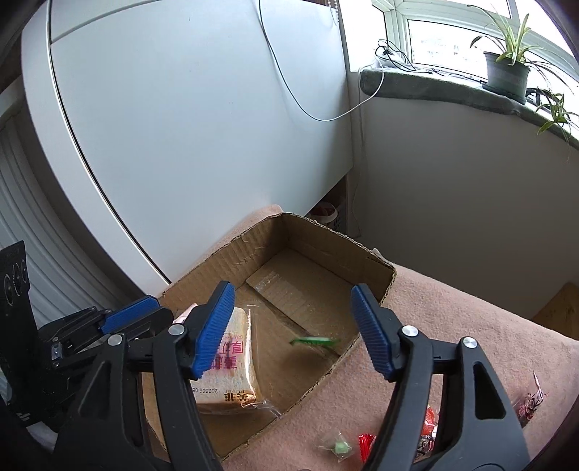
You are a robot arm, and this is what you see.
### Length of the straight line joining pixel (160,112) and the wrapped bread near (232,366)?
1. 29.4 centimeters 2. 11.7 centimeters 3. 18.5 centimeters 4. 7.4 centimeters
1. 29.4 centimeters

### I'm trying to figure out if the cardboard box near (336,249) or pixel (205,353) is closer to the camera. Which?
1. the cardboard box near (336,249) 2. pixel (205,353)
2. pixel (205,353)

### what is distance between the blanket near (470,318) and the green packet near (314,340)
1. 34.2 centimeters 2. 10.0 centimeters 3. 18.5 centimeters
3. 18.5 centimeters

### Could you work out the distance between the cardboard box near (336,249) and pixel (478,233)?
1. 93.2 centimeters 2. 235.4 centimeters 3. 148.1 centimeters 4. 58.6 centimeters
4. 58.6 centimeters

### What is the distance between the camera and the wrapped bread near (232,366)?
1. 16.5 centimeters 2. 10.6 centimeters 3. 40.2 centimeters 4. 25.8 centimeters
1. 16.5 centimeters

